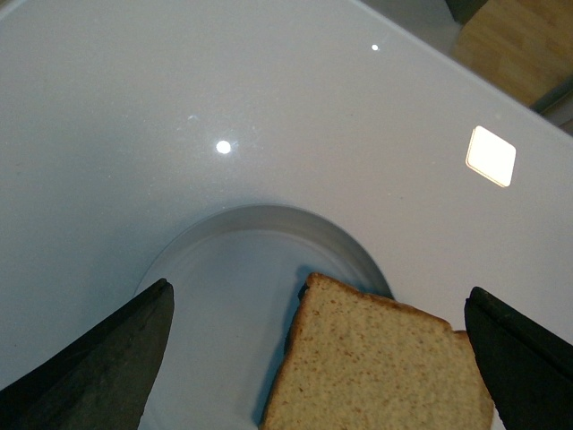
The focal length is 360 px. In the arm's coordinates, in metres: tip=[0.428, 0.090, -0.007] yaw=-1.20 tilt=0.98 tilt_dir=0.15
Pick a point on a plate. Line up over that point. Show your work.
Plate: pixel (224, 269)
Spot straight below the gripper: (215, 344)
Error right in the picture ≈ 0.001 m
Error up in the picture ≈ 0.055 m
Picture right, in the arm's axes = (cos(yaw), sin(yaw)) = (cos(-1.20), sin(-1.20)) = (0.362, -0.932)
Picture up, in the arm's axes = (-sin(yaw), cos(yaw)) = (0.932, 0.362)
Move = error right × picture right + error up × picture up = 0.001 × (0.362, -0.932) + 0.055 × (0.932, 0.362) = (0.052, 0.019) m
Target = tip + move = (0.428, 0.090) + (0.052, 0.019) = (0.480, 0.109) m
Distance to move = √(0.052² + 0.019²) = 0.055 m
Lined up to begin with (within 0.02 m)? 0.055 ≥ 0.02, so no
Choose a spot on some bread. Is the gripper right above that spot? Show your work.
Bread: pixel (380, 367)
Spot straight below the gripper: (215, 344)
Error right in the picture ≈ 0.109 m
Error up in the picture ≈ -0.013 m
Picture right, in the arm's axes = (cos(yaw), sin(yaw)) = (cos(-1.20), sin(-1.20)) = (0.362, -0.932)
Picture up, in the arm's axes = (-sin(yaw), cos(yaw)) = (0.932, 0.362)
Move = error right × picture right + error up × picture up = 0.109 × (0.362, -0.932) + (-0.013) × (0.932, 0.362) = (0.027, -0.106) m
Target = tip + move = (0.428, 0.090) + (0.027, -0.106) = (0.455, -0.016) m
Distance to move = √(0.027² + (-0.106)²) = 0.109 m
Lined up (within 0.02 m)? 0.109 ≥ 0.02, so no
